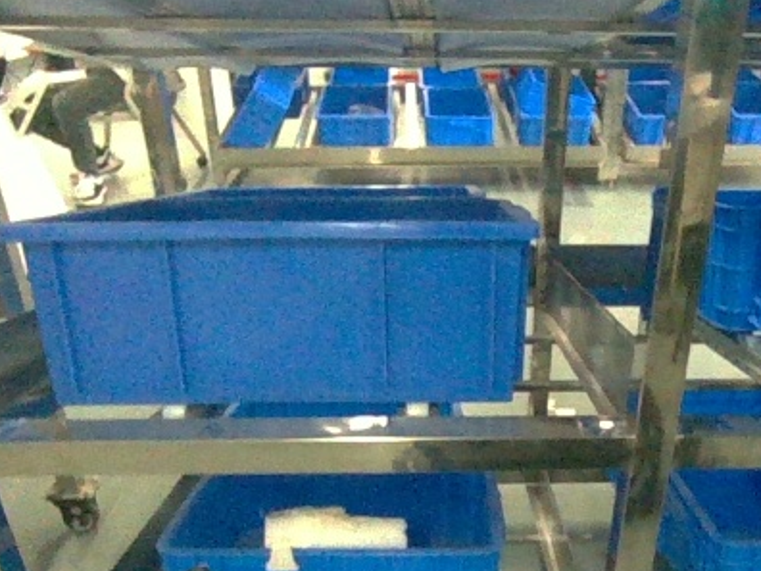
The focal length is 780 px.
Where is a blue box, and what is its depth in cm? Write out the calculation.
Pixel: (256, 297)
Endpoints: (35, 297), (523, 297)
Size in pixels = 523 − 35 = 488 px
Real size ≈ 44.1 cm
Distance = focal length × real size ÷ size in pixels = 780 × 44.1 ÷ 488 = 70.5 cm
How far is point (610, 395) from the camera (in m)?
0.877
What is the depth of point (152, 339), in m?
0.707
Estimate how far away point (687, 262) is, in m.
0.620
